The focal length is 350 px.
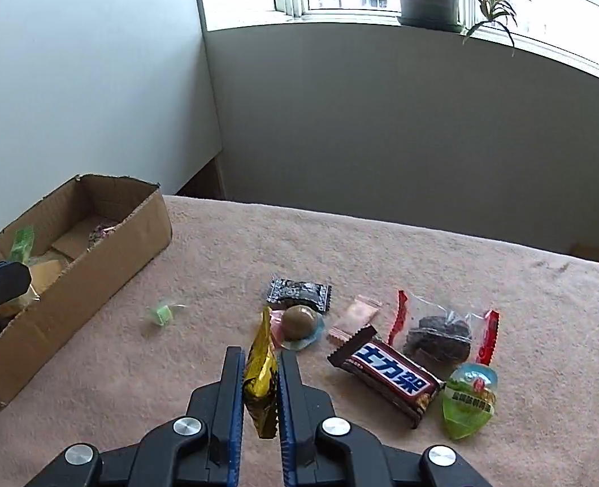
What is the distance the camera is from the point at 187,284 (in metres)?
0.302

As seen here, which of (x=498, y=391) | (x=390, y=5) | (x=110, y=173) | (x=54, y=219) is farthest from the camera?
(x=390, y=5)

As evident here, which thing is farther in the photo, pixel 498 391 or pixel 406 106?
pixel 406 106

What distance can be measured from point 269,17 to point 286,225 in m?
1.110

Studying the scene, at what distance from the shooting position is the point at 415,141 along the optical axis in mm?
719

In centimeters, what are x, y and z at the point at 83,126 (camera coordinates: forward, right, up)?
(43.5, -32.1, 18.6)

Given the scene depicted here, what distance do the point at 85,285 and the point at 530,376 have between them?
1.223ft

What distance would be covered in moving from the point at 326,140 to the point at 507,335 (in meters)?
0.628

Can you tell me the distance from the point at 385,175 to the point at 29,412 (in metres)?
0.784

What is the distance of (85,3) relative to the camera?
363 mm

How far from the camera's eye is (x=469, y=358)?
21.6 cm

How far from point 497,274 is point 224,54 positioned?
716 mm

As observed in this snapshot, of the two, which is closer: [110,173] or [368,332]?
[368,332]

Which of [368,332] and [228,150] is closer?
[368,332]

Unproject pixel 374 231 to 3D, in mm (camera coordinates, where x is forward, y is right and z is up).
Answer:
(357, 78, 13)

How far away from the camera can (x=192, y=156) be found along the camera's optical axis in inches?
29.54

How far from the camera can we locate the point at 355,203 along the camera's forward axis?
0.859 metres

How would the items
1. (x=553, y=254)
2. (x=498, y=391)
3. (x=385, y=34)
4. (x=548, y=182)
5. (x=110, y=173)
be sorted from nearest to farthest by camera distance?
(x=498, y=391), (x=553, y=254), (x=110, y=173), (x=385, y=34), (x=548, y=182)

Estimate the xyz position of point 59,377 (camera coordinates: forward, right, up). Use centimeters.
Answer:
(21.7, -19.3, -10.7)

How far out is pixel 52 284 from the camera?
21.9 centimetres

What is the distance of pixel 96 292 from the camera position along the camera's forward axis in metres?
0.270

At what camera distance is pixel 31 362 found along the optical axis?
0.209 m

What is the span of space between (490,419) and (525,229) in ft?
2.378
